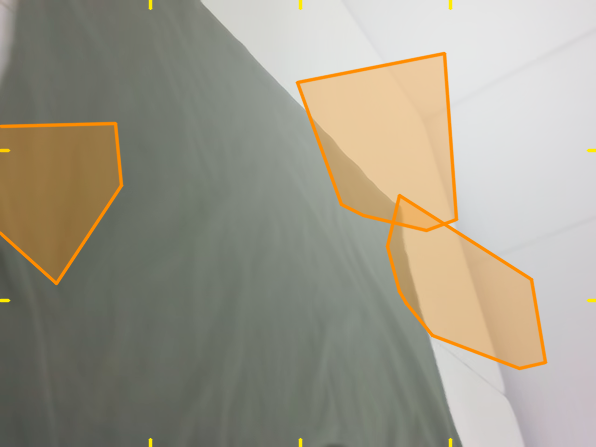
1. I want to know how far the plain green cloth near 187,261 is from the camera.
30.9 cm
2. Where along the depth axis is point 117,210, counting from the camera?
27.5 cm
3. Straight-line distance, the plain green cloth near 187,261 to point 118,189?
5.4 cm
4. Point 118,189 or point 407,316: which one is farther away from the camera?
point 407,316
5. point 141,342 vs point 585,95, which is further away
point 585,95
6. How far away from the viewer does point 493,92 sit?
108.3 cm
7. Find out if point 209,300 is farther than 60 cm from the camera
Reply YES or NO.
NO
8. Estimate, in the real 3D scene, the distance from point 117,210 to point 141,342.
6.5 cm
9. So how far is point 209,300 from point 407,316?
30.3 cm
